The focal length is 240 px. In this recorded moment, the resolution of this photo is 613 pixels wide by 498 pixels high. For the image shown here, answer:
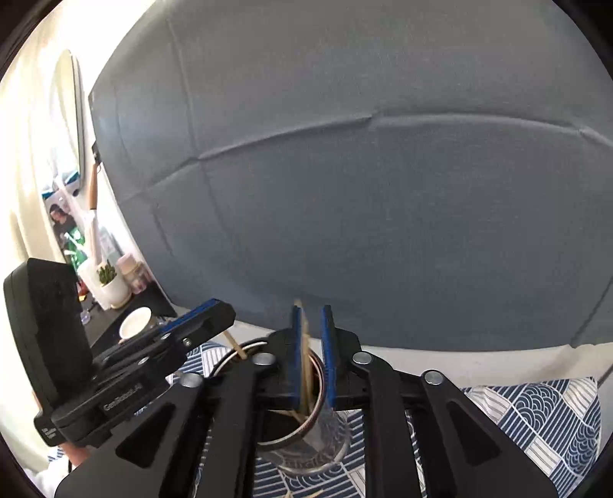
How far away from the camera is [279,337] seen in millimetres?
94

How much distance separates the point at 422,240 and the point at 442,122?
0.111 m

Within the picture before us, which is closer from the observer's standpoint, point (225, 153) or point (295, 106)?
point (295, 106)

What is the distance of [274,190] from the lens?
24.0 cm

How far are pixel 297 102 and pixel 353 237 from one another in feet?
0.468

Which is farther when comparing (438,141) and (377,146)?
(377,146)

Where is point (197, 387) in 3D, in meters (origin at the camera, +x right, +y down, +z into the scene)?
(-0.034, 0.042, 0.060)

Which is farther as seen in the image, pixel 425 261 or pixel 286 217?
pixel 286 217

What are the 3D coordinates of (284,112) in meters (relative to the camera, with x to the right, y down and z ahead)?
(-0.020, -0.130, 0.188)

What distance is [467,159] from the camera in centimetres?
14.7

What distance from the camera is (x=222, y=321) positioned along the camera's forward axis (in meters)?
0.142

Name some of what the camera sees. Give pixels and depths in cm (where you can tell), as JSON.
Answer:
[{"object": "white bowl", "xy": [134, 322], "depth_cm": 41.7}, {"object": "thin wooden stick", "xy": [305, 364]}, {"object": "potted plant", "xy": [109, 284], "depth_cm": 45.0}]

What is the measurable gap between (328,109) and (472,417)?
21.6 cm

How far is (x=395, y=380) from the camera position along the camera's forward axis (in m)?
0.064

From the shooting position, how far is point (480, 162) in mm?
143

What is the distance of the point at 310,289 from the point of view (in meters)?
0.305

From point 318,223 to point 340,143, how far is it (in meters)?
0.087

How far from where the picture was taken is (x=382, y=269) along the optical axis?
24.3 centimetres
